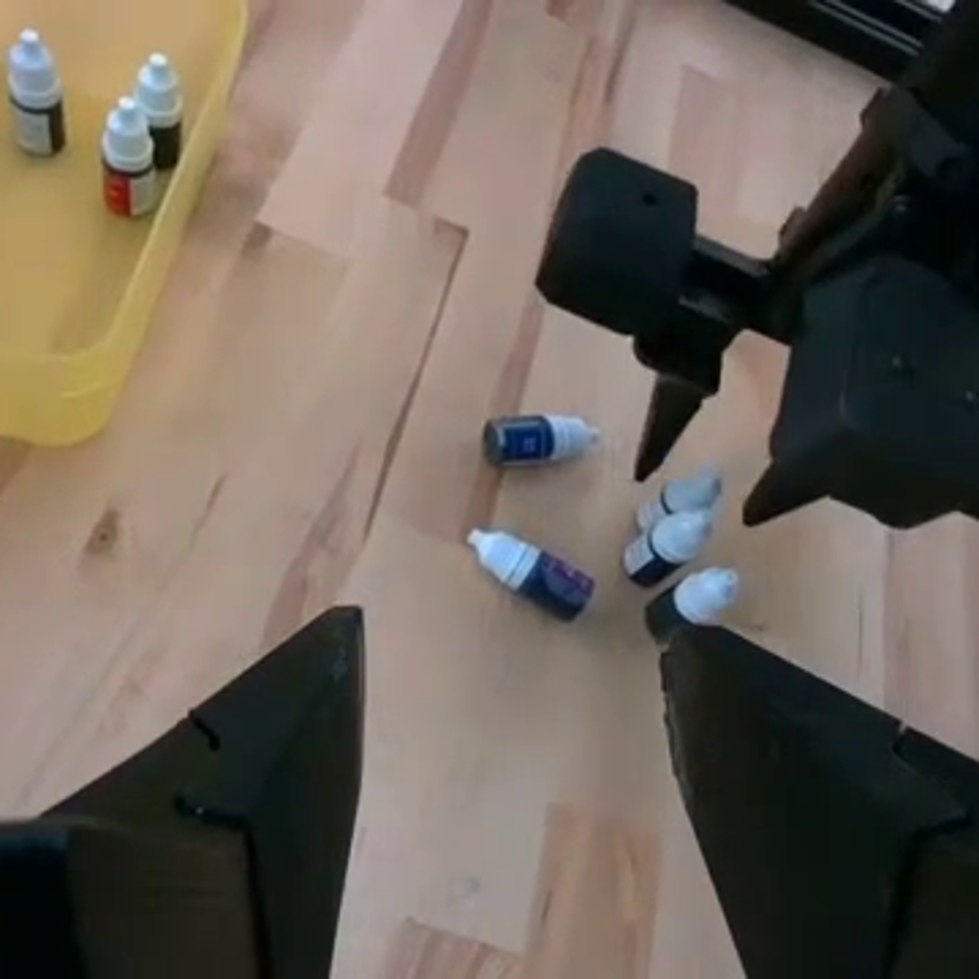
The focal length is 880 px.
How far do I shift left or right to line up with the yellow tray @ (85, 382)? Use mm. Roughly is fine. Left: 120 millimetres.
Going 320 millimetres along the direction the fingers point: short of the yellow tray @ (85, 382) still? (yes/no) No.
